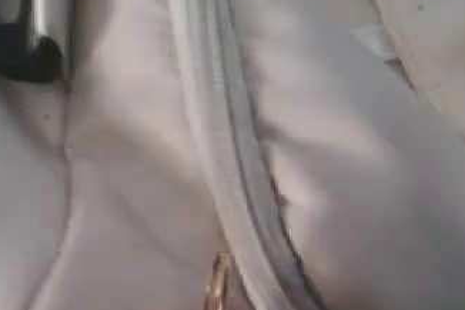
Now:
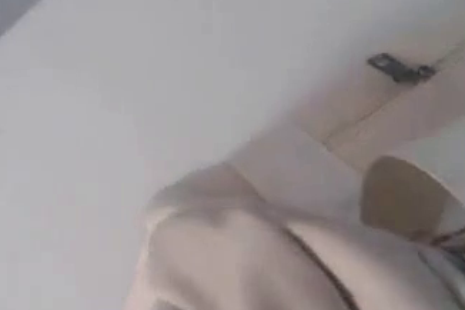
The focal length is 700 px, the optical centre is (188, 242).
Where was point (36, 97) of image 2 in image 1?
out of view
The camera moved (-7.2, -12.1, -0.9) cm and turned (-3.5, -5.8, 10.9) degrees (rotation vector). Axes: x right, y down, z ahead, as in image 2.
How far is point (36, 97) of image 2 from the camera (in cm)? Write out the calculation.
Same point in image 1: out of view, so can't triangulate
Depth by eye: about 48.4 cm
